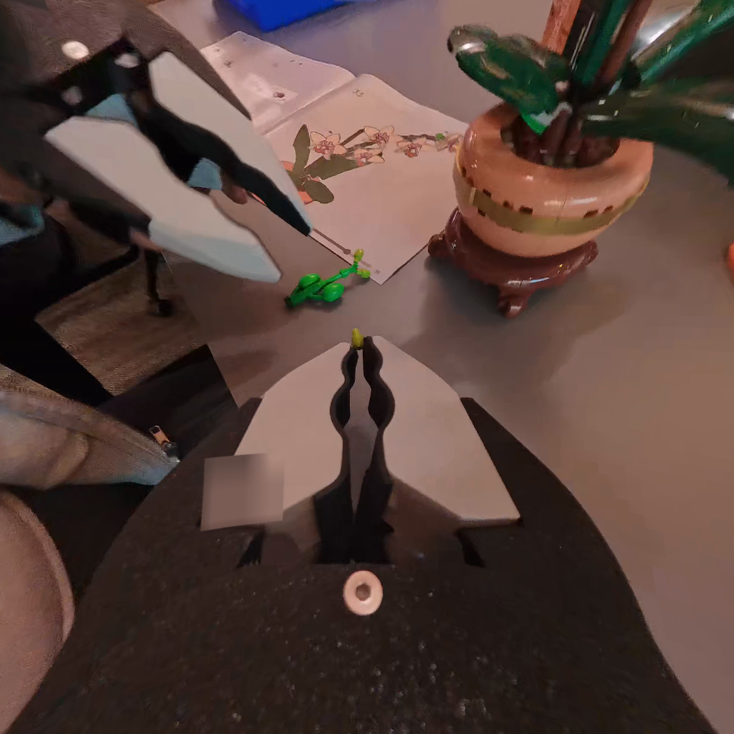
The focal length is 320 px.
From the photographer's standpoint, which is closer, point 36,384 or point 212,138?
point 212,138

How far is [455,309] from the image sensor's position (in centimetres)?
19.1

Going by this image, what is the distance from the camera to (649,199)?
221mm

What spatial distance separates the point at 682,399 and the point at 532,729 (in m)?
0.183

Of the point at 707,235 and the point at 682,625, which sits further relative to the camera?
the point at 707,235

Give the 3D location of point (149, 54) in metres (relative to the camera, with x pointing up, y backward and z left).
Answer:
(0.135, -0.140, 0.094)

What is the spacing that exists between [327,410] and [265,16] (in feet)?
1.675

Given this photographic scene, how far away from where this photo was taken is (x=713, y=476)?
14.2 centimetres

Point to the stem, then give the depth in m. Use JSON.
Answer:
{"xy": [326, 283], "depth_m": 0.197}

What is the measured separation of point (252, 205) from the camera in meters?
0.247

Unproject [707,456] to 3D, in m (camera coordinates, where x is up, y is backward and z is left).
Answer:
(-0.041, -0.146, -0.154)

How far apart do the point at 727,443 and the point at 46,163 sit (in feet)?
0.983

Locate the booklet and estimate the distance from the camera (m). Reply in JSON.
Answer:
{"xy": [356, 186], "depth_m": 0.249}

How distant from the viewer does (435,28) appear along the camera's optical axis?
1.185ft

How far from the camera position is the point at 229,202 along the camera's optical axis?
0.823 feet

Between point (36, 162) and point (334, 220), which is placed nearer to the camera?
point (36, 162)

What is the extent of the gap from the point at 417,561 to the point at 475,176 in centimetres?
16.7

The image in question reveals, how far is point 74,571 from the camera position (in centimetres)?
18.2

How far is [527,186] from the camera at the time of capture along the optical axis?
5.13 inches

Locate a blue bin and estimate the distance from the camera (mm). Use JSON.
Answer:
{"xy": [281, 3], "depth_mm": 372}
